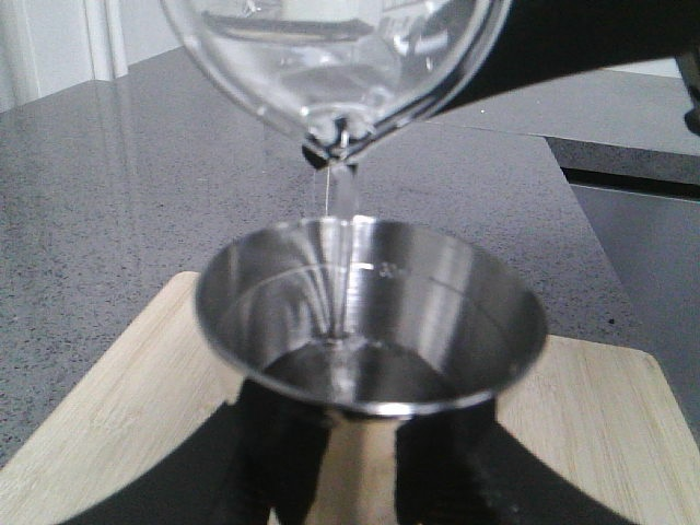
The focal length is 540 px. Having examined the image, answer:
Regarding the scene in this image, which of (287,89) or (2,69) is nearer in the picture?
(287,89)

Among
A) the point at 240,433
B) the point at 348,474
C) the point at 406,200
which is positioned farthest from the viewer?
the point at 406,200

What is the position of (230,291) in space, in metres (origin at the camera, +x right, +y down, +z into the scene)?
(-0.018, 0.008, 0.081)

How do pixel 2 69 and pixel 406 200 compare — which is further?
pixel 2 69

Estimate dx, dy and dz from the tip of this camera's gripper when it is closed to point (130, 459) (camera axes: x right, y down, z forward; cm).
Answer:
(-8.5, 5.2, 9.6)

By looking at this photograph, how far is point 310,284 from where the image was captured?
9.1 centimetres

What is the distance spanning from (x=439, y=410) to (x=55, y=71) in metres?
0.765

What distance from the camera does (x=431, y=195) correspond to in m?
0.510

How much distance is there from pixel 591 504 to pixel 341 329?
0.045 metres

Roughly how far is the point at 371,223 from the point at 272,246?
0.64 inches

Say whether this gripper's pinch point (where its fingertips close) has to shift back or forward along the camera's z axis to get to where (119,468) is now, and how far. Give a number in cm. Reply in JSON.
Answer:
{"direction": "forward", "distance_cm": 9.2}

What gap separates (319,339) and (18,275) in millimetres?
322

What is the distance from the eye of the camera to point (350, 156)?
81 mm

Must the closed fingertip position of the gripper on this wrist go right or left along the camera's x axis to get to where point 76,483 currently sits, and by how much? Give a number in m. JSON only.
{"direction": "left", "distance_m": 0.101}

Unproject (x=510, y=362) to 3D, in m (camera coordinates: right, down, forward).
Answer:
(0.023, 0.017, 0.077)

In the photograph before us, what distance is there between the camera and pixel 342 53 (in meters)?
0.075

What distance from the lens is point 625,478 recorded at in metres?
0.224

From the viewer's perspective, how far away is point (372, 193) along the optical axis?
0.503 m

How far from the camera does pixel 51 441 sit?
21.6cm

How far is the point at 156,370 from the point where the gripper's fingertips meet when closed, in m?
0.169

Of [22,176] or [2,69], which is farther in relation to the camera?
[2,69]

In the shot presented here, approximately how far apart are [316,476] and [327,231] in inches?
1.46

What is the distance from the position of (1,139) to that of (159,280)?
12.54 inches

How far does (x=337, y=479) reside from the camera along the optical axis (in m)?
0.063

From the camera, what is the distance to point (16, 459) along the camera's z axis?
0.679 ft

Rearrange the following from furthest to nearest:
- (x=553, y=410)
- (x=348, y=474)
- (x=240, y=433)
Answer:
(x=553, y=410) > (x=240, y=433) > (x=348, y=474)

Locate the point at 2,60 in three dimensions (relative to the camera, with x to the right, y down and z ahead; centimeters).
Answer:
(-39.9, -20.6, 62.3)
